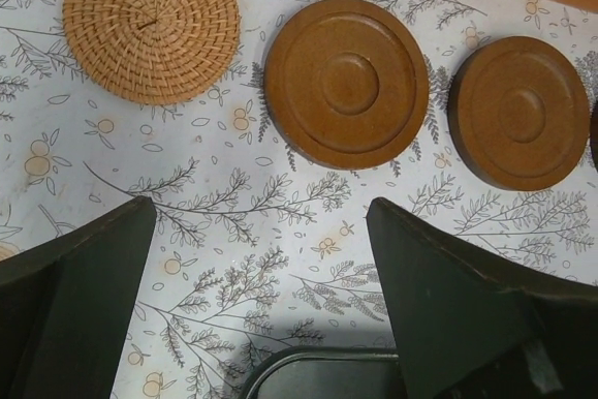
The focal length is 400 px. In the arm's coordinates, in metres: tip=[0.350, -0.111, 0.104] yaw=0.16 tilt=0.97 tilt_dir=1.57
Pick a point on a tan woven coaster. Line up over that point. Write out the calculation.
Tan woven coaster: pixel (151, 19)
Where the gripper would land: (226, 198)
Offset right in the image ~ -0.047 m
Offset up in the image ~ 0.104 m
Image right, in the arm's axes = (cos(yaw), sin(yaw)) = (cos(0.16), sin(0.16)) = (0.987, 0.159)
Image up, in the arm's axes = (-sin(yaw), cos(yaw)) = (-0.159, 0.987)
Move = offset right * image right + offset up * image up = -0.047 * (0.987, 0.159) + 0.104 * (-0.159, 0.987) = (-0.063, 0.095) m
Goal = tip + move = (0.350, -0.111) + (-0.063, 0.095) = (0.287, -0.016) m
Length of the move = sqrt((-0.063)**2 + 0.095**2) = 0.114 m
Lined up before the move (within 0.02 m)? 0.114 >= 0.02, so no
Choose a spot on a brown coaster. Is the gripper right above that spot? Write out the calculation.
Brown coaster: pixel (346, 79)
Where the gripper would land: (226, 198)
Offset right in the image ~ 0.074 m
Offset up in the image ~ 0.076 m
Image right, in the arm's axes = (cos(yaw), sin(yaw)) = (cos(0.16), sin(0.16)) = (0.987, 0.159)
Image up, in the arm's axes = (-sin(yaw), cos(yaw)) = (-0.159, 0.987)
Move = offset right * image right + offset up * image up = 0.074 * (0.987, 0.159) + 0.076 * (-0.159, 0.987) = (0.061, 0.087) m
Goal = tip + move = (0.350, -0.111) + (0.061, 0.087) = (0.411, -0.024) m
Length of the move = sqrt(0.061**2 + 0.087**2) = 0.106 m
Lined up (within 0.02 m)? 0.106 >= 0.02, so no
